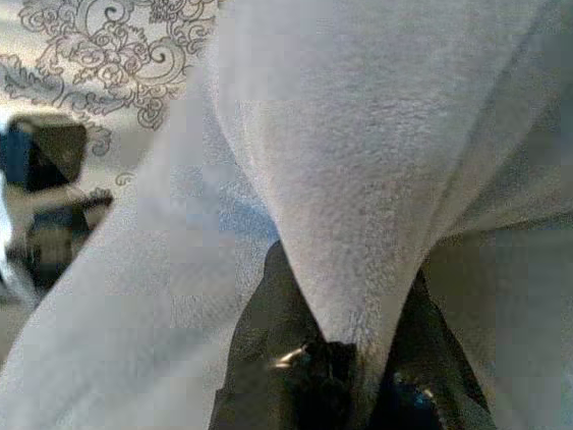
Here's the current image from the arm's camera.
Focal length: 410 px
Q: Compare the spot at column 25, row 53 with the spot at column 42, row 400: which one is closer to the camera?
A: Should be the spot at column 42, row 400.
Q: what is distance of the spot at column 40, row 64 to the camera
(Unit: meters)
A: Its depth is about 0.531 m.
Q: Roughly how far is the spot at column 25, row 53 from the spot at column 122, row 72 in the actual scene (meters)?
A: Around 0.115 m, point to point.
